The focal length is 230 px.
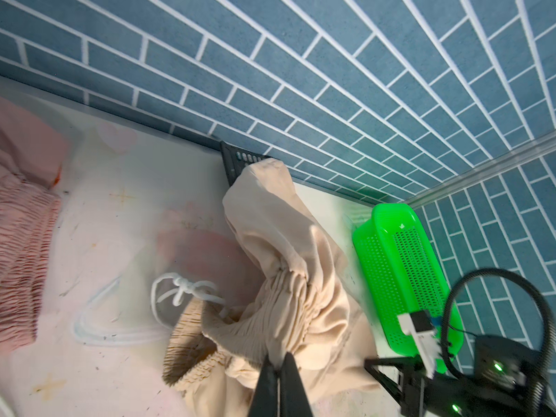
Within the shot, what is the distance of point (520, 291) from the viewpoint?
58.6 cm

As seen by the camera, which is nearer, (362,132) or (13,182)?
(13,182)

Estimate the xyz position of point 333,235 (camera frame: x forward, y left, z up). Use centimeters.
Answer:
(60.2, -14.4, -6.9)

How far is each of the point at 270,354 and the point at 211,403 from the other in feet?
0.861

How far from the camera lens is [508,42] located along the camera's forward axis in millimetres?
370

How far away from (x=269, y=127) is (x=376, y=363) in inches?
16.64

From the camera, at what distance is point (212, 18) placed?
28.0 cm

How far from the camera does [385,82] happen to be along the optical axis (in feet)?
1.316

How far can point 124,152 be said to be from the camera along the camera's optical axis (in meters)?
0.363

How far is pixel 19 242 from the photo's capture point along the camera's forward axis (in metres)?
0.208

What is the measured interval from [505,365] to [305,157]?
45.2 centimetres

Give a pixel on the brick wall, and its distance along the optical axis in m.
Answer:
(349, 90), 0.404 m

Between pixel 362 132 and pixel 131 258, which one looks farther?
pixel 362 132

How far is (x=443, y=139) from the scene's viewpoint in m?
0.564

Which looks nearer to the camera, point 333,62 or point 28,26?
point 28,26

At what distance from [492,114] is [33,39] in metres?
0.753

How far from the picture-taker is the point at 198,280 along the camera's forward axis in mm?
353

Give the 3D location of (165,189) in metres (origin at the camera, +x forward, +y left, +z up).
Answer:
(0.378, 0.181, 0.027)
